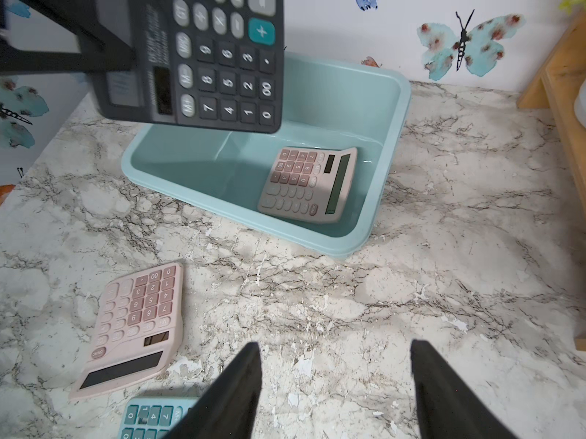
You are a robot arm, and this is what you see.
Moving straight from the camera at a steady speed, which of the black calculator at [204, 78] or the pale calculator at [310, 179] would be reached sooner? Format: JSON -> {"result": "the black calculator"}
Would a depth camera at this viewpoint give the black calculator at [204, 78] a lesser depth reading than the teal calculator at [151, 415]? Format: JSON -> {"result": "yes"}
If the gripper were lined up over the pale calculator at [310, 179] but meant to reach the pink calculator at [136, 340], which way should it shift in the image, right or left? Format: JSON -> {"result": "left"}
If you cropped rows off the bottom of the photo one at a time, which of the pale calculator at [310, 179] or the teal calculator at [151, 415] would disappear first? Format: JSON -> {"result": "the teal calculator"}
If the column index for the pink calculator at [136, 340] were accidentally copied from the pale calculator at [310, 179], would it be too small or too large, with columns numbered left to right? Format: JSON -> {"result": "too large"}
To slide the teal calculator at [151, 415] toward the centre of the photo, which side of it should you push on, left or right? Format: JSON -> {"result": "left"}
